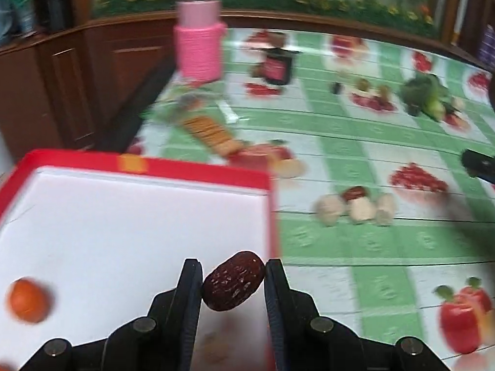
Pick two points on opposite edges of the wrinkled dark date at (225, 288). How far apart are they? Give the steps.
Physical size ~ 3.0 cm
Edge pixels: (207, 305), (259, 258)
Size in the image = sqrt((259 - 207)**2 + (305 - 258)**2) = 70 px
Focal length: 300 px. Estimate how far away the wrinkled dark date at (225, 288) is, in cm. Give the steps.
Depth = focal length * physical size / size in the image = 300 * 3.0 / 70 = 12.9 cm
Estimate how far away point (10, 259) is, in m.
0.21
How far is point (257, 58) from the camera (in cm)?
58.6
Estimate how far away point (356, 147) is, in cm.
37.1
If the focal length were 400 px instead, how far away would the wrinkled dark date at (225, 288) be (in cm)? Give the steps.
Depth = focal length * physical size / size in the image = 400 * 3.0 / 70 = 17.1 cm
